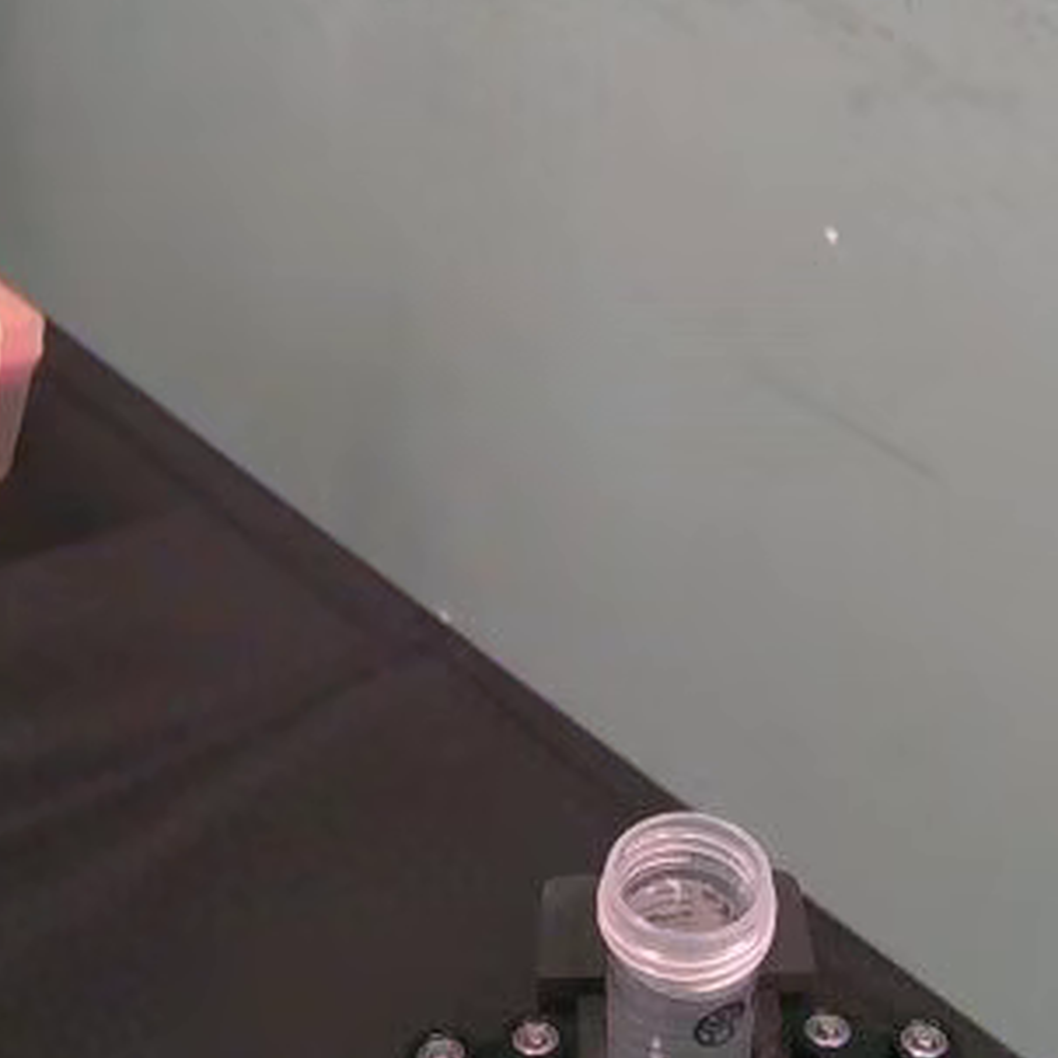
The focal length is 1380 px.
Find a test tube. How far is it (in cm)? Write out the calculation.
Position in the image: (689, 895)
Opposite edges: (609, 1005), (748, 1005)
Size in the image = 748 − 609 = 139 px
Actual size ≈ 1.4 cm
Distance = focal length × actual size ÷ size in the image = 1380 × 1.4 ÷ 139 = 13.9 cm
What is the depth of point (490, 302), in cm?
83.6
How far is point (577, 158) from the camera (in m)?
0.780
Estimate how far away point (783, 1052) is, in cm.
13.9
